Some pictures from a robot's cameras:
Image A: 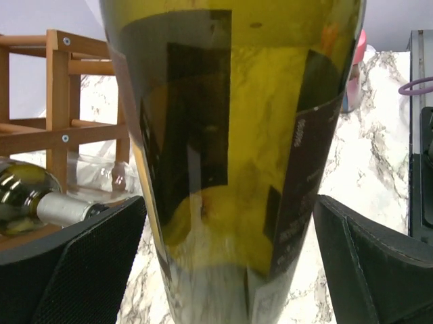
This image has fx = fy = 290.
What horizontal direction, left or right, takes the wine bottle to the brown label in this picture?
Right
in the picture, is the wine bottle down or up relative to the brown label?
Down
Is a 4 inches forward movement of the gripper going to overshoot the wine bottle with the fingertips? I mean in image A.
Yes
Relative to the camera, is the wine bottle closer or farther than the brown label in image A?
Farther
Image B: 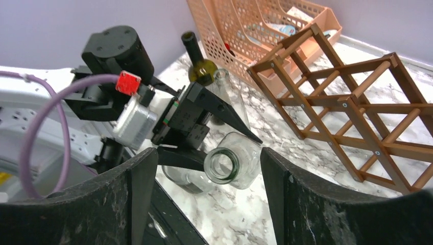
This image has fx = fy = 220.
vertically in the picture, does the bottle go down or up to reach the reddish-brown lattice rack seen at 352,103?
Up
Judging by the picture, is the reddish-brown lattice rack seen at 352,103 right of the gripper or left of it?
Right
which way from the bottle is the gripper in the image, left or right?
Left
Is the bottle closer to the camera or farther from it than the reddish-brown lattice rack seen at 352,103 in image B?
Closer
